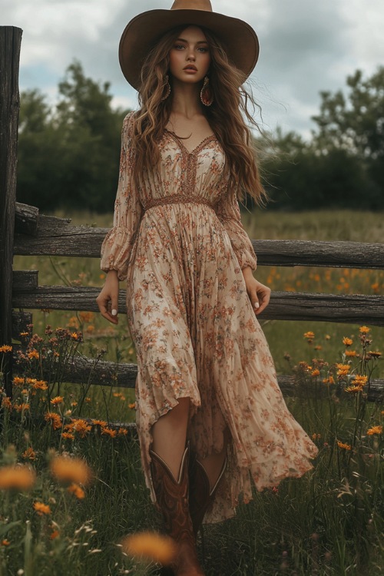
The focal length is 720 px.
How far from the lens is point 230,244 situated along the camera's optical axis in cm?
305

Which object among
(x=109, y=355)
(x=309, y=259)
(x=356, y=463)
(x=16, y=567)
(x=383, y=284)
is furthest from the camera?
(x=383, y=284)

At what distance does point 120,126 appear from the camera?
122ft

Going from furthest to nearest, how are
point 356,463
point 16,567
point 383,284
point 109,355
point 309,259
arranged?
point 383,284, point 109,355, point 309,259, point 356,463, point 16,567

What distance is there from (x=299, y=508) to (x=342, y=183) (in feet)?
131

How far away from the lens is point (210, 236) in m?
2.99

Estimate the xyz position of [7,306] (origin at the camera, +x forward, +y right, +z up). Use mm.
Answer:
(3906, -1005, -102)

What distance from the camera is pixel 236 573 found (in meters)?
2.77

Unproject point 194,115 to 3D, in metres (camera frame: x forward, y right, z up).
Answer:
(3.17, 0.01, 0.76)

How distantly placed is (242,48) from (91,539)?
2194 mm

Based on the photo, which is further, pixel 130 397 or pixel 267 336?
pixel 267 336

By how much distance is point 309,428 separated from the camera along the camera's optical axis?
354 centimetres

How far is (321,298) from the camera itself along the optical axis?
4.14 meters

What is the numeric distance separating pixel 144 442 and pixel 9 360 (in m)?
1.51

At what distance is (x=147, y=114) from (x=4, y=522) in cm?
175

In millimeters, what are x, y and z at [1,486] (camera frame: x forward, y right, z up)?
(1755, -465, -485)

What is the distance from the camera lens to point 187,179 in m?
3.01

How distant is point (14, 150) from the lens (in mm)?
3785

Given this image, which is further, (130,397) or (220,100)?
(130,397)

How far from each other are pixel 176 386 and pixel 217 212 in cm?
99

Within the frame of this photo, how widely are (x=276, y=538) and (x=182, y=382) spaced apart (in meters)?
0.79

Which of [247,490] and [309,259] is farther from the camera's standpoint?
[309,259]

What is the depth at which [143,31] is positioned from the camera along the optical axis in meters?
3.10
